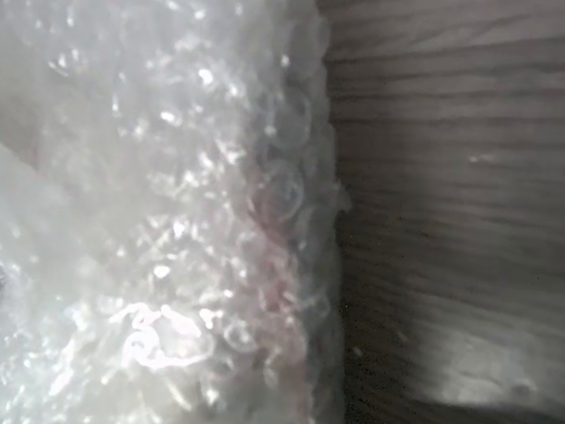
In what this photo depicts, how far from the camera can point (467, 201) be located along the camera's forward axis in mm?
80

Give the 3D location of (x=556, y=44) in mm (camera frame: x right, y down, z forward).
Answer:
(38, -22, 67)

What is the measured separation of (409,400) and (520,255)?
0.035m

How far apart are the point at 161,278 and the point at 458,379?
0.176ft

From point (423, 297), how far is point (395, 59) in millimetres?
39

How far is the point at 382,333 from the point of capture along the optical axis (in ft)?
0.318

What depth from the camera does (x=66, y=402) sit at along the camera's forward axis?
0.342 ft

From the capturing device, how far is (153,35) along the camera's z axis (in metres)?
0.082

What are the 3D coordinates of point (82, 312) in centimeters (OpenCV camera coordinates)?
(-3.9, 1.8, 10.0)

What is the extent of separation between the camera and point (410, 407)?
0.310ft

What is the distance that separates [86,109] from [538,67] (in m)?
0.076

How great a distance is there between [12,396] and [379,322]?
0.084 meters

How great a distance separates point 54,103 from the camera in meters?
0.096

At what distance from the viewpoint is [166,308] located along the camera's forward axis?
0.090 m

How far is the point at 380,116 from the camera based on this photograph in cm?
8.9

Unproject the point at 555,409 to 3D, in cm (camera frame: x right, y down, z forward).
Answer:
(4.0, 2.7, 7.5)

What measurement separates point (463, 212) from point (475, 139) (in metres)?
0.011

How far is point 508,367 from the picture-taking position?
79mm
